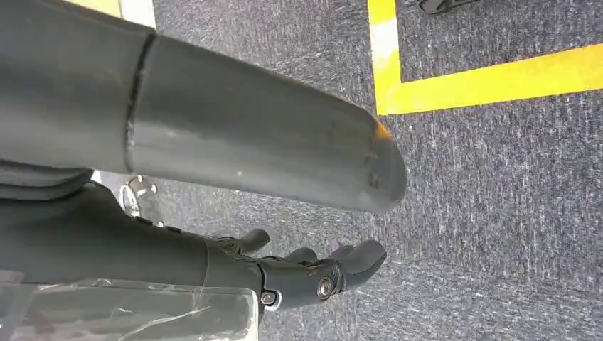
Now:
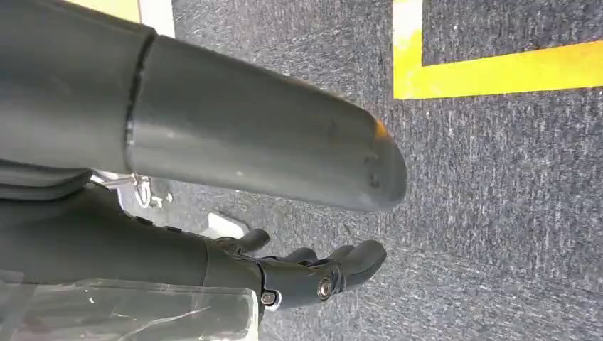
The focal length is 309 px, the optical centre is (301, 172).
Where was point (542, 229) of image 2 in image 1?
[529, 232]
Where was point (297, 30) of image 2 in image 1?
[281, 55]
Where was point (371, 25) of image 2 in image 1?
[351, 47]
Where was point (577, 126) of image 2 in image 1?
[551, 131]
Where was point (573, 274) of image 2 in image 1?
[563, 275]
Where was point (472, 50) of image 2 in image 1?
[447, 65]
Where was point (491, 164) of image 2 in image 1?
[474, 172]
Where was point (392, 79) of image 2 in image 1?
[375, 96]
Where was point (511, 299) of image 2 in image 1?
[507, 304]
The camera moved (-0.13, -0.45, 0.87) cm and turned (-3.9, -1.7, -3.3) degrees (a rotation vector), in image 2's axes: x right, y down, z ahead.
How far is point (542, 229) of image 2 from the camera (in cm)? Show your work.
Match in image 1: (529, 232)
Lens distortion: small
With the camera's turn undone = (529, 232) rotated by (3.9, 1.7, 3.3) degrees = (537, 225)
Shift in x = 537 - 542 = -5 px, too small to triangulate
Depth ≈ 49.7 cm
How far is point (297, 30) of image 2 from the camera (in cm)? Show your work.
Match in image 1: (281, 55)
Lens distortion: small
With the camera's turn undone = (281, 55) rotated by (3.9, 1.7, 3.3) degrees = (297, 30)
Shift in x = 297 - 297 = 0 px, too small to triangulate
Depth ≈ 80.2 cm
